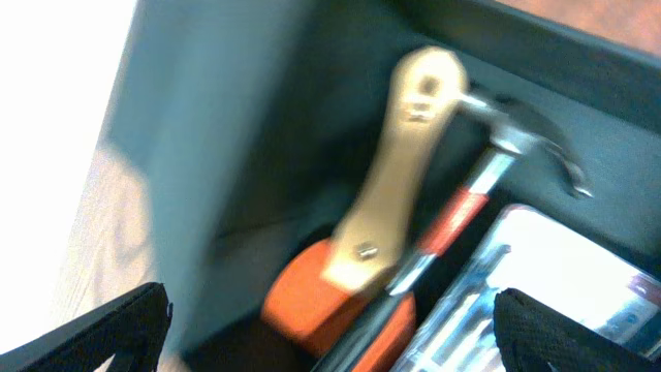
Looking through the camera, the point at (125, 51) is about 29.8 centimetres away.
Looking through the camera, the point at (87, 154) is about 34.0 centimetres away.
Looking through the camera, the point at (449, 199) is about 16.8 centimetres away.
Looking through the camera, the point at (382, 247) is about 16.6 centimetres away.
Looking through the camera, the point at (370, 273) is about 17.0 centimetres away.
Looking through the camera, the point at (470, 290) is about 14.9 centimetres away.
